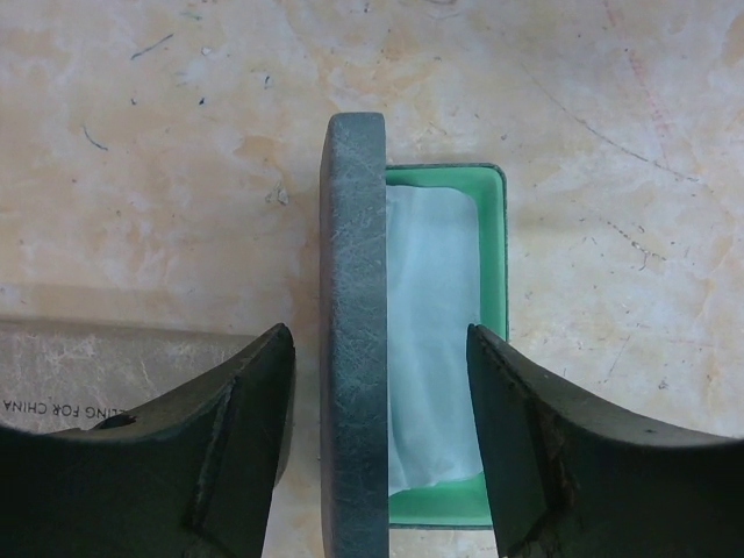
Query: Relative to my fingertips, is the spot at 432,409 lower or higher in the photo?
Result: The spot at 432,409 is lower in the photo.
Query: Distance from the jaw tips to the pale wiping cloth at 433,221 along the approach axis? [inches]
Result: I'd say 3.1 in.
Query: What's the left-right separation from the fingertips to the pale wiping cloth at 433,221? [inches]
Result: Approximately 1.0 in to the right.
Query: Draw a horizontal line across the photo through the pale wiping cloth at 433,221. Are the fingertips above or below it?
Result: In the photo, the fingertips are below the pale wiping cloth at 433,221.
